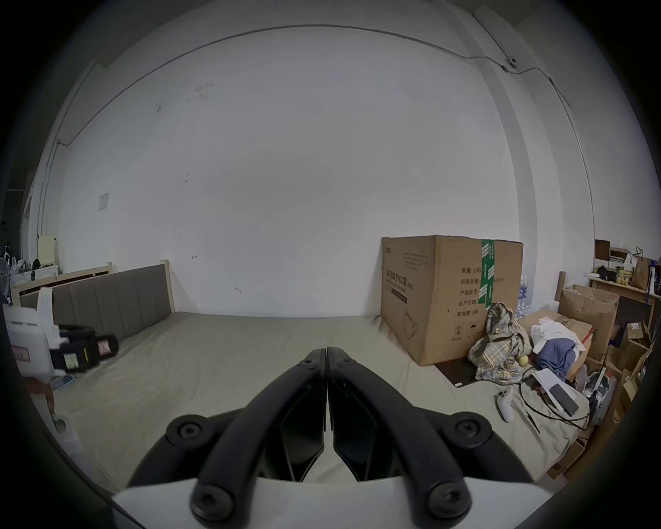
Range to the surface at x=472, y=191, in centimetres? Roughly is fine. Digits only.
116
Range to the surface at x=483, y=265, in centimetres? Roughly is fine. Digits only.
60
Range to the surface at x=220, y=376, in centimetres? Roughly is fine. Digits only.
55
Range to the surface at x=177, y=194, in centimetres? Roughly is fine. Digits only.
107
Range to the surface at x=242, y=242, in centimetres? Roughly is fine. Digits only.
114
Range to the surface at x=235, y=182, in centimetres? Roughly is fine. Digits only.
109
